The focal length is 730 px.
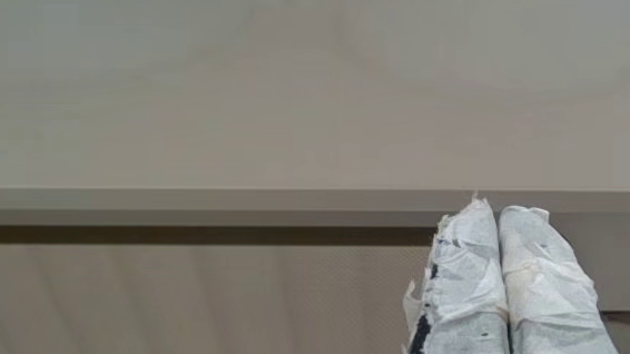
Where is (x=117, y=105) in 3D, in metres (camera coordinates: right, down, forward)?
(-0.109, -0.039, 0.451)

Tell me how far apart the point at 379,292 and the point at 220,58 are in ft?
0.603

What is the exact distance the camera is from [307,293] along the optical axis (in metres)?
0.414

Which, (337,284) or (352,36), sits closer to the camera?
(337,284)

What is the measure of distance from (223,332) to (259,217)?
90mm

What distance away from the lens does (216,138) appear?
0.419 m

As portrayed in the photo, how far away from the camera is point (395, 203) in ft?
1.224

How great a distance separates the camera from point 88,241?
1.337 ft

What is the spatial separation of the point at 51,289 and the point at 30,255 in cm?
2.7

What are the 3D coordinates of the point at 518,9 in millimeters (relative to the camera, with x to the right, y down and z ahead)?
(146, -120, 526)

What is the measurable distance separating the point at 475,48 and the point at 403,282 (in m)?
0.174

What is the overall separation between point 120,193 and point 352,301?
0.438ft

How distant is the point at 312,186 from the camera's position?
0.378m

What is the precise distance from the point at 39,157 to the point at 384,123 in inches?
7.16

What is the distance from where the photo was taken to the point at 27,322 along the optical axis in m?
0.450

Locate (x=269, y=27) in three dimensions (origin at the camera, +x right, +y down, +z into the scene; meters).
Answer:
(-0.026, -0.099, 0.519)

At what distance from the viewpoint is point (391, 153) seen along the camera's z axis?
1.302 feet

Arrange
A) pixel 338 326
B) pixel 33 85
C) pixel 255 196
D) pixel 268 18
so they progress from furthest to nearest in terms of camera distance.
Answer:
pixel 268 18 > pixel 33 85 > pixel 338 326 > pixel 255 196

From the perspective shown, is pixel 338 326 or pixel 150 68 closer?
pixel 338 326

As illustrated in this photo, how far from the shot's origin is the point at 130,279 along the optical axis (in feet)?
1.380

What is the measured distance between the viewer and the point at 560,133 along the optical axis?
403mm

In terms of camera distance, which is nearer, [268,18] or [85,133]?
[85,133]

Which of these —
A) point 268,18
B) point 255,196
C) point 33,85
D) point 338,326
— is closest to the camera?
point 255,196
